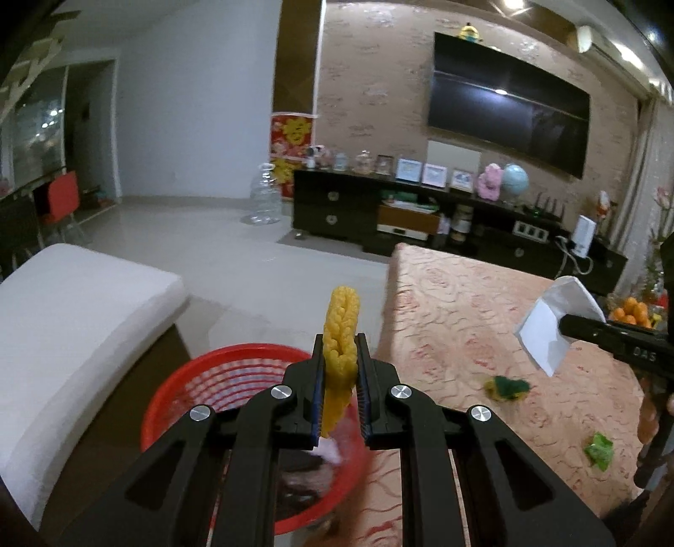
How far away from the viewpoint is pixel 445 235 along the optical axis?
1.580 m

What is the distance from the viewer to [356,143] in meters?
1.631

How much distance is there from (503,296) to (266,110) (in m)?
1.967

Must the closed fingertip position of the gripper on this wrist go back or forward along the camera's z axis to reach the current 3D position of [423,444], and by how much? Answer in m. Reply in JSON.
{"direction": "back", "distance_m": 0.078}

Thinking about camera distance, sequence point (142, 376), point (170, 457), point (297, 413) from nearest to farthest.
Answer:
point (170, 457) → point (297, 413) → point (142, 376)

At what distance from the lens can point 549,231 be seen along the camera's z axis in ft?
3.697

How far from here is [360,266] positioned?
140.0 cm

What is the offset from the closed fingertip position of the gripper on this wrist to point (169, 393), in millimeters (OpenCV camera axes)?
(-174, 83, 81)

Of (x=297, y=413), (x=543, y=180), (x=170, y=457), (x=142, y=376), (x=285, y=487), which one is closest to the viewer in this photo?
(x=170, y=457)

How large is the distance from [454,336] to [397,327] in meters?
0.103

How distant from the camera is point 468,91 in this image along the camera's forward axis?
1135 millimetres

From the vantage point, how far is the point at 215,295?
1098 mm

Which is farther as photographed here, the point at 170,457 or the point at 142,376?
the point at 142,376

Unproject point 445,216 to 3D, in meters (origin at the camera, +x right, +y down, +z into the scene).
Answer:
(0.688, -0.400, 1.520)

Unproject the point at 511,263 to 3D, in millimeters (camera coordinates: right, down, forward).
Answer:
(996, -93, 1250)

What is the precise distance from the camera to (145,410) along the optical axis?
38.2 centimetres

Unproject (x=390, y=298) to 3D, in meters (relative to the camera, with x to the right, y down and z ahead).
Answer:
(0.113, 0.040, 0.544)

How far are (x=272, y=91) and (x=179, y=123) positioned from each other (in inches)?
41.57

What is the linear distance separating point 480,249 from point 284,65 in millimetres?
1828

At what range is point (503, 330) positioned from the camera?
420 millimetres

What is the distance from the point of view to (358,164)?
1.384m

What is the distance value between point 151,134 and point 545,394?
3326mm

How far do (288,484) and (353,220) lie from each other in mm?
1366

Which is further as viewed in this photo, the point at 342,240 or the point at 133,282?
the point at 342,240

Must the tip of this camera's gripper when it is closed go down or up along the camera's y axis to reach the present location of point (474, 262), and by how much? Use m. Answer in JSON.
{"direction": "up", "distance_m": 0.082}

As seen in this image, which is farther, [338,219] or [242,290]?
[338,219]

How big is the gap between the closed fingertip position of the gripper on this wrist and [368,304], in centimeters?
101.5
